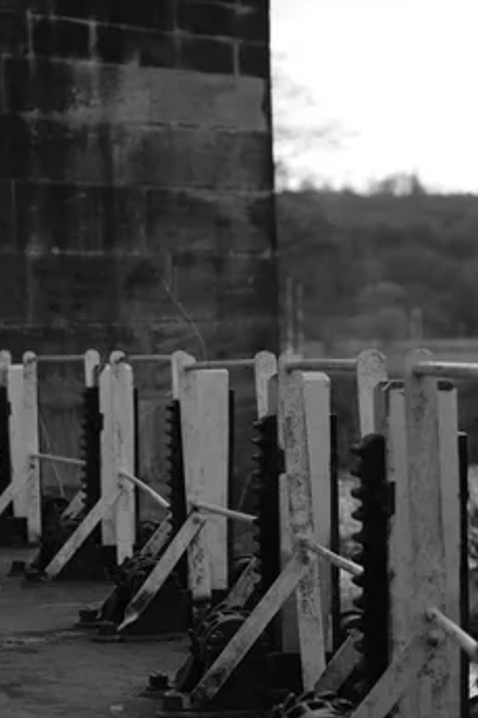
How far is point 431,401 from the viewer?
6208 millimetres

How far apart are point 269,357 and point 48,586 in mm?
4882

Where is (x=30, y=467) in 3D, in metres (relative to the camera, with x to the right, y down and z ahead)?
(-1.50, 0.78, 16.43)

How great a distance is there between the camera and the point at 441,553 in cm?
629

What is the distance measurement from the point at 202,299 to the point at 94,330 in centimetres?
136

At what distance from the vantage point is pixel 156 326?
23093 millimetres

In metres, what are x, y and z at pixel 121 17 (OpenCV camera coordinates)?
(-1.16, -3.39, 22.70)

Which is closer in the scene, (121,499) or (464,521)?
(464,521)

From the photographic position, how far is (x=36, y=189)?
878 inches

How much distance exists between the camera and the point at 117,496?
13522mm

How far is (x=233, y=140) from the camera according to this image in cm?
2380

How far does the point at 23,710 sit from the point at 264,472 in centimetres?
140

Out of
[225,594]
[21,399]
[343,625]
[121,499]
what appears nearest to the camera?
[343,625]

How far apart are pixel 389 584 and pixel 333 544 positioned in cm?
205

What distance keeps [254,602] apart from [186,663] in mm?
403

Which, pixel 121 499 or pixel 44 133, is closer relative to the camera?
pixel 121 499

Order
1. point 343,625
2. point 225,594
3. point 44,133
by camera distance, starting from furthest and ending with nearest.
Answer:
point 44,133 → point 225,594 → point 343,625

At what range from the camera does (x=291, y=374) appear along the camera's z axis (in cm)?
851

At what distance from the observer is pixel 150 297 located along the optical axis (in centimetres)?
2307

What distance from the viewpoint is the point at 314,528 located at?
336 inches

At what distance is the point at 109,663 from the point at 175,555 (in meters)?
0.67

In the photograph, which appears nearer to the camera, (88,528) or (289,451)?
(289,451)

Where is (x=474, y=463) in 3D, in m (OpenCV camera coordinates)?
(3.79, 1.69, 36.56)
